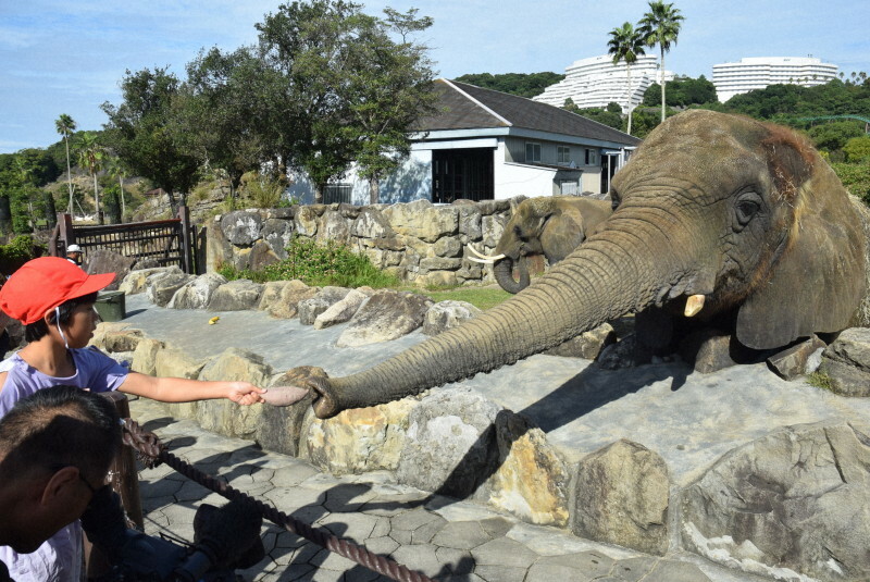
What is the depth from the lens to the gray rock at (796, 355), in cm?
427.7
